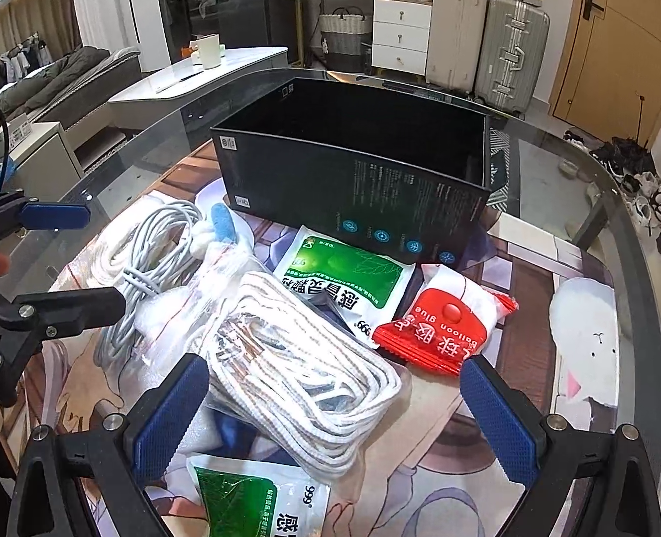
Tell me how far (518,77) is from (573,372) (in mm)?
1740

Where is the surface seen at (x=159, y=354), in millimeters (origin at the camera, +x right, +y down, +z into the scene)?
(-89, 45, 137)

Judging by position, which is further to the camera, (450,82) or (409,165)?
(450,82)

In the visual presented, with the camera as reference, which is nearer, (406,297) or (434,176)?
(434,176)

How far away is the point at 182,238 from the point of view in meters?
0.184

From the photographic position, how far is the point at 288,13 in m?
1.572

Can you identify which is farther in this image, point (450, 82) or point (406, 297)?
point (450, 82)

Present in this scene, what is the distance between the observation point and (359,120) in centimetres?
25.2

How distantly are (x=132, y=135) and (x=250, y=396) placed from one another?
1.286 meters

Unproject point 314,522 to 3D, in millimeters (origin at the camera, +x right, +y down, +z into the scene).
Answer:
(-8, 118, 105)

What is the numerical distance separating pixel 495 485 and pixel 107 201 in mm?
467

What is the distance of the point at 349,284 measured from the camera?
17.1cm

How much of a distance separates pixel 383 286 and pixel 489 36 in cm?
175.6

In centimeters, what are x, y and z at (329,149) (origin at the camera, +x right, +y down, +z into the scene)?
(-0.1, -6.5, 15.7)

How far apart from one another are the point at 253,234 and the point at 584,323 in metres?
0.257

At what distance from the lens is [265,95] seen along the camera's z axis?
0.214 meters

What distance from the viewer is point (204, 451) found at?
0.125 meters

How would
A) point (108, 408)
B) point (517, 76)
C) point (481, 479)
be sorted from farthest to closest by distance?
1. point (517, 76)
2. point (108, 408)
3. point (481, 479)

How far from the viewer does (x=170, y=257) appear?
0.576 feet

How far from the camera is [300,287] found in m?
0.171

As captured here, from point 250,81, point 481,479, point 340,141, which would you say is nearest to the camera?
point 481,479

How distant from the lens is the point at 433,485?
11.5 centimetres

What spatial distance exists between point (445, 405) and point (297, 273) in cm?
11.4
